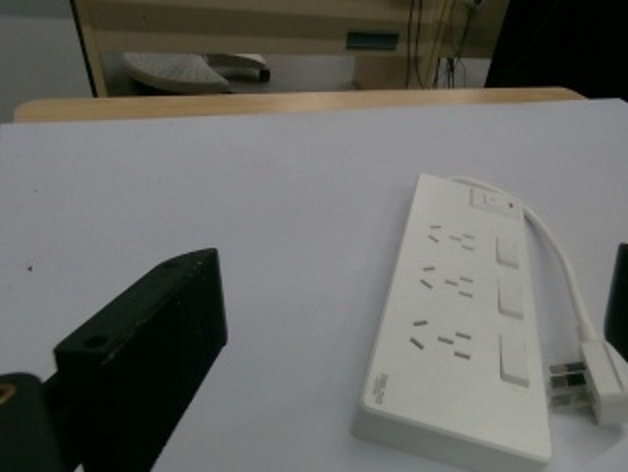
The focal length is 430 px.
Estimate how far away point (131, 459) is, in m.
0.07
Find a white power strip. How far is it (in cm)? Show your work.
Position in the image: (467, 323)
Edges: (386, 305), (539, 343)
Span in the image = √((539 - 386)² + (343 - 305)²) = 158 px
Real span ≈ 8.3 cm
Distance = focal length × real span / span in the image = 430 × 8.3 / 158 = 22.6 cm
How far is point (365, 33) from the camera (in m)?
1.58
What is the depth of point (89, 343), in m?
0.06
